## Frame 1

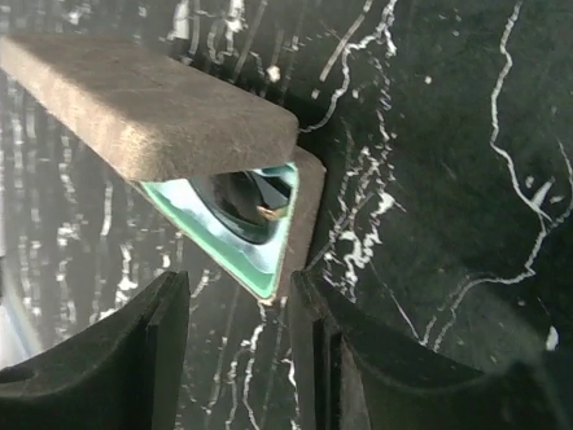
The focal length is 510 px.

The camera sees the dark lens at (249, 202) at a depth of 9 inches.
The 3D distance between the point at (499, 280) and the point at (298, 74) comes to 4 inches.
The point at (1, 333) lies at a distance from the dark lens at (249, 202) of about 31 inches.
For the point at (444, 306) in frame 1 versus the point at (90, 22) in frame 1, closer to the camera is the point at (444, 306) in frame 1.
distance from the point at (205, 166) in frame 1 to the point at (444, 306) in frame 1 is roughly 4 inches
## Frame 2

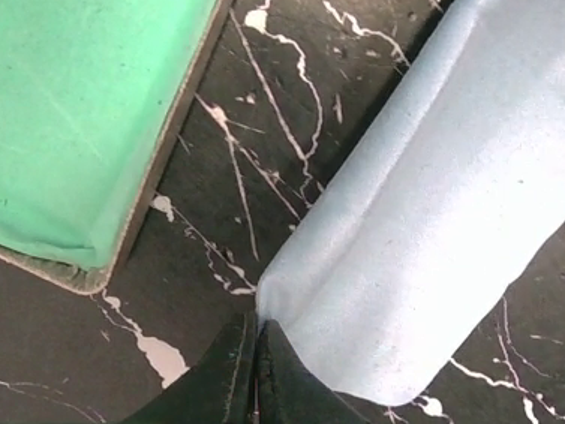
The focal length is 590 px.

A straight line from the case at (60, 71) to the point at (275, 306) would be 3 inches long.
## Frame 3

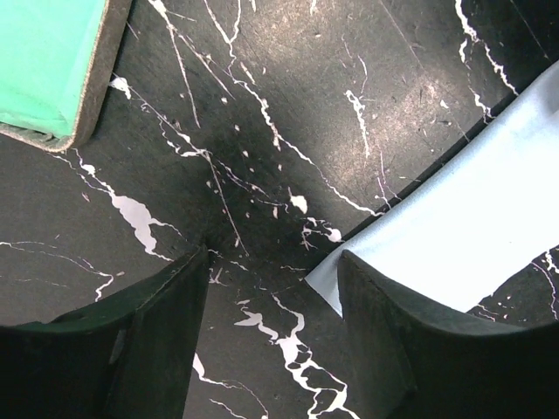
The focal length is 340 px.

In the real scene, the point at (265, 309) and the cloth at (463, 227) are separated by 4 inches, point to point.
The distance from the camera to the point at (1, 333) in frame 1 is 33 inches.
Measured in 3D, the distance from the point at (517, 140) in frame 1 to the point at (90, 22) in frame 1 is 12 inches.
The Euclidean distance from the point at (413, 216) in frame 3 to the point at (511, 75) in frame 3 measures 3 inches.
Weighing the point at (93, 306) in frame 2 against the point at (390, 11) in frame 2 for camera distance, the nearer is the point at (390, 11) in frame 2.
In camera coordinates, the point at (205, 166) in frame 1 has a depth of 6 inches.
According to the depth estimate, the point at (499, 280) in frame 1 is 6 inches from the camera.
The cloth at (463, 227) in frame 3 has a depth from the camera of 6 inches.
